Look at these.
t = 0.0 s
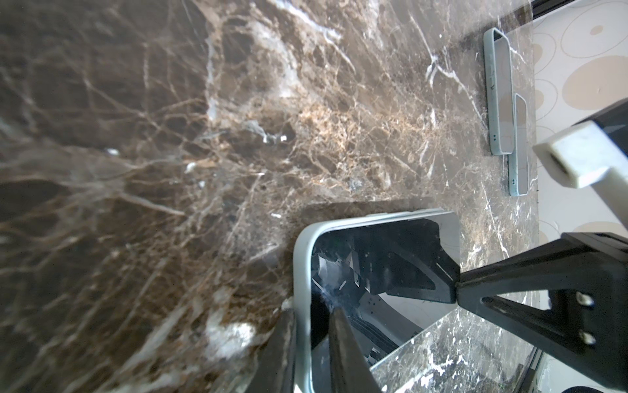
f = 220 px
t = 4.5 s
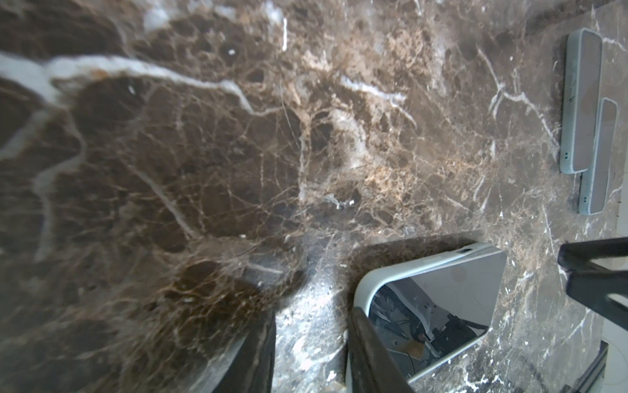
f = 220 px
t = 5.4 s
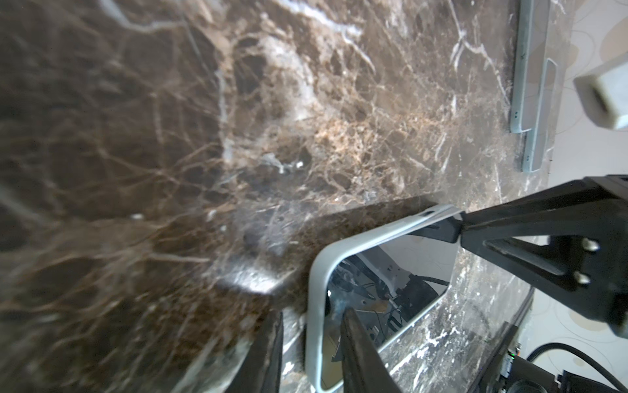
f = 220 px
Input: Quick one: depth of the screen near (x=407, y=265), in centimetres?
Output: 13.5 cm.
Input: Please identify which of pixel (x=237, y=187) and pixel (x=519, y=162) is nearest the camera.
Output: Pixel (x=237, y=187).
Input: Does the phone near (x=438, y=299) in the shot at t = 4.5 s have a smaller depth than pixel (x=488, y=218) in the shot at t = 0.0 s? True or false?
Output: True.
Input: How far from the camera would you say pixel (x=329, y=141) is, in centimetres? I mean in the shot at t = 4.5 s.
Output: 11.0 cm.
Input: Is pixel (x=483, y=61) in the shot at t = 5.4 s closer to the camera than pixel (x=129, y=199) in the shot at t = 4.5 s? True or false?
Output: False.
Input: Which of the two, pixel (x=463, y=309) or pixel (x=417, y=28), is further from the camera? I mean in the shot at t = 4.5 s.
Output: Pixel (x=463, y=309).
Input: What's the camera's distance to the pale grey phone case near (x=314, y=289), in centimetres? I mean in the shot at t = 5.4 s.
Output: 9.4 cm.
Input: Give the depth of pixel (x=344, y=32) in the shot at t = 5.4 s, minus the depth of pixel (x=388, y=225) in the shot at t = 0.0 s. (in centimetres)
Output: -2.0 cm.
